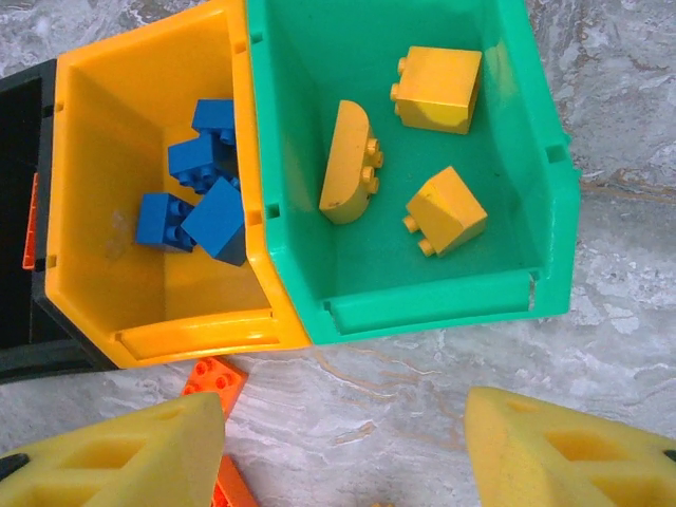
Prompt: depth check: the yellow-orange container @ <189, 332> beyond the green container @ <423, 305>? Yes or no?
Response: Yes.

